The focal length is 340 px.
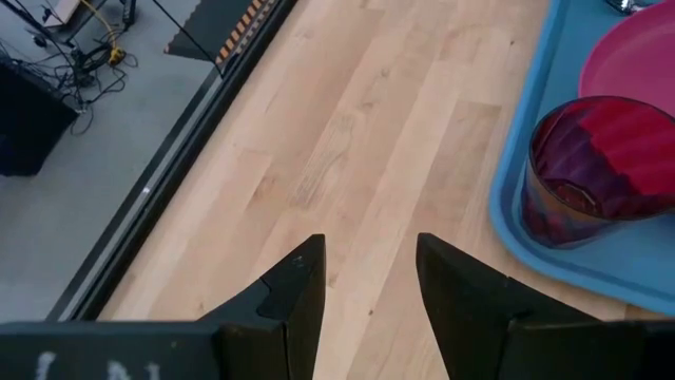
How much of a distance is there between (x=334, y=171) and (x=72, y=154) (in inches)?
79.12

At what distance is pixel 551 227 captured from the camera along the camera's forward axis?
258mm

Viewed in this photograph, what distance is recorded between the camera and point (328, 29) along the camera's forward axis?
0.499 metres

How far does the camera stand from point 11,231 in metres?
1.686

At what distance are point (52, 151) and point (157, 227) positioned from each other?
1974 millimetres

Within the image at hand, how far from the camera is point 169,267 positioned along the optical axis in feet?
1.333

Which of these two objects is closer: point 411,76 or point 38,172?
point 411,76

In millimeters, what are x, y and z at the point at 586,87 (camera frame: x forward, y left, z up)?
(340, -248, 107)

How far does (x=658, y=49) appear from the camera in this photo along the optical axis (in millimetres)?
343

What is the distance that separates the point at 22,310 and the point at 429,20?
6.407ft

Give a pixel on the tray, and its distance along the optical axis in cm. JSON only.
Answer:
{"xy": [512, 208], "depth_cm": 32.5}

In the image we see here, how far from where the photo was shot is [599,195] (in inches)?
11.21

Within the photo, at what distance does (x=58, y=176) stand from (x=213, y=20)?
46.76 inches

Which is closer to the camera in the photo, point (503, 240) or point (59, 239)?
point (503, 240)

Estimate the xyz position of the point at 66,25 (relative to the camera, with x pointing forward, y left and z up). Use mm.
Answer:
(2037, 1648, 1010)

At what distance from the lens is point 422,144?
38.2 cm

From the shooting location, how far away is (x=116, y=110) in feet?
6.079

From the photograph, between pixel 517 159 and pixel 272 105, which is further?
pixel 272 105
